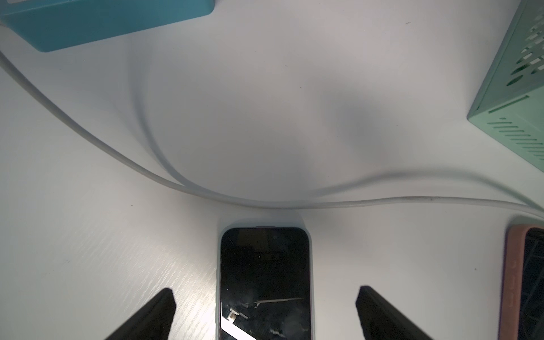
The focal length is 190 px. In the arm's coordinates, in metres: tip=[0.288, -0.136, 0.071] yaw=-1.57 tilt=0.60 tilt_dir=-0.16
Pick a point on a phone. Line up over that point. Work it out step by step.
Phone: pixel (265, 275)
Where the gripper would land: (258, 259)
Gap right in the picture ≈ 0.006 m
Gap up in the picture ≈ -0.012 m
Picture right, in the arm's axes = (cos(yaw), sin(yaw)) = (cos(-1.57), sin(-1.57)) = (0.001, -1.000)
Picture up, in the arm's axes = (-sin(yaw), cos(yaw)) = (1.000, 0.001)
Move = gap right × picture right + gap up × picture up = 0.006 × (0.001, -1.000) + (-0.012) × (1.000, 0.001) = (-0.012, -0.006) m
Goal = tip + move = (0.288, -0.136) + (-0.012, -0.006) = (0.276, -0.142) m
Length of the move = √((-0.012)² + (-0.006)²) = 0.013 m
Lined up before the move (within 0.02 m)? 0.013 < 0.02, so yes
